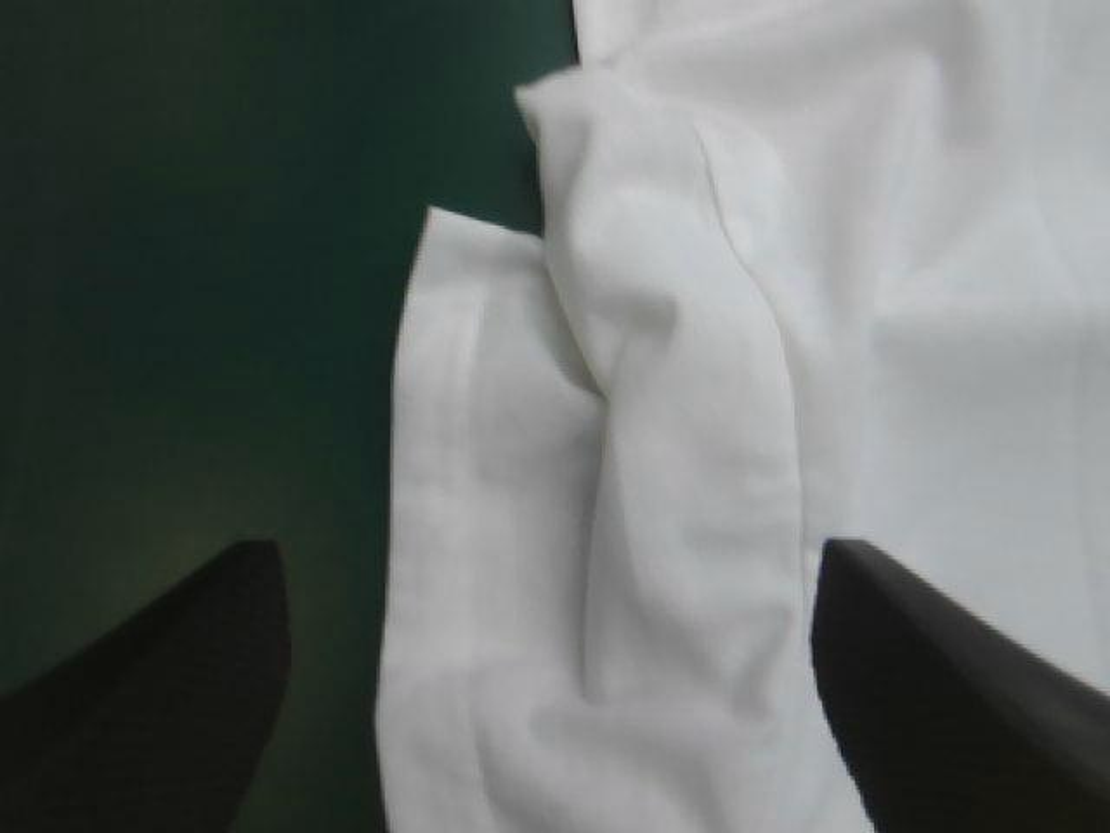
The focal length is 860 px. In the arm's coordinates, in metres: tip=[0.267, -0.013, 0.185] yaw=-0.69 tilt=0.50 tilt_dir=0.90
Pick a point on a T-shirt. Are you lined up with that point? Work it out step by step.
T-shirt: pixel (679, 452)
Going straight down, the gripper lands at: (560, 550)
Gap right in the picture ≈ 0.029 m
Gap up in the picture ≈ 0.024 m
Picture right, in the arm's axes = (cos(yaw), sin(yaw)) = (cos(-0.69), sin(-0.69)) = (0.771, -0.637)
Picture up, in the arm's axes = (-sin(yaw), cos(yaw)) = (0.637, 0.771)
Move = gap right × picture right + gap up × picture up = 0.029 × (0.771, -0.637) + 0.024 × (0.637, 0.771) = (0.038, 0.000) m
New position = tip + move = (0.267, -0.013) + (0.038, 0.000) = (0.305, -0.013) m
Length of the move = √(0.038² + 0.000²) = 0.038 m
Lined up (within 0.02 m)? 0.038 ≥ 0.02, so no
